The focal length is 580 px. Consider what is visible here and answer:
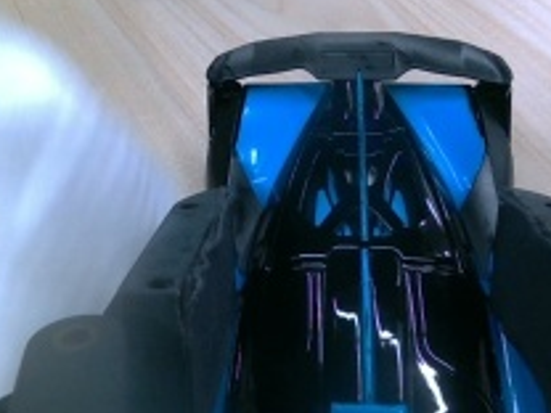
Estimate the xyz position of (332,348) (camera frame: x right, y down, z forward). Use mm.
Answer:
(8, 20, 81)

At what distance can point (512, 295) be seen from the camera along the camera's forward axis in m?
0.082

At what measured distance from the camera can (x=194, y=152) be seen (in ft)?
0.533

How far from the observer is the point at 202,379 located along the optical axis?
0.231 feet

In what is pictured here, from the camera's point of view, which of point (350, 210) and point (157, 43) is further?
point (157, 43)

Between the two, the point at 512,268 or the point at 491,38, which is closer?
the point at 512,268

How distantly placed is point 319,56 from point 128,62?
0.084 metres

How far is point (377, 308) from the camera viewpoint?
0.083 meters

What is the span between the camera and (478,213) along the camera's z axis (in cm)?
9.8

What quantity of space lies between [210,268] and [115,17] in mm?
153

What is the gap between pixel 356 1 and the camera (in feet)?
0.635

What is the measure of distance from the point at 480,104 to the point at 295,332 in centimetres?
6.4

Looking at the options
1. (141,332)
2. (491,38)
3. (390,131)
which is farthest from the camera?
(491,38)

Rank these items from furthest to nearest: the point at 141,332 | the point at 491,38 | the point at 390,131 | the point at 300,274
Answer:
the point at 491,38, the point at 390,131, the point at 300,274, the point at 141,332

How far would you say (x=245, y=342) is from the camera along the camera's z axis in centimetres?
8.7

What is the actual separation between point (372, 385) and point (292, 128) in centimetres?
5.5

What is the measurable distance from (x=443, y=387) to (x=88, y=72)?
14.8cm

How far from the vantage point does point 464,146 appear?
0.351ft

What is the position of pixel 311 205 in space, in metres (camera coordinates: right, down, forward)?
(0.006, 0.000, 0.099)

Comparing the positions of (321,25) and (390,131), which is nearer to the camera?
(390,131)

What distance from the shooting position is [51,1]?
20.9 centimetres

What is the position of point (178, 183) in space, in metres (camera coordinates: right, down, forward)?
(-0.025, -0.006, 0.155)
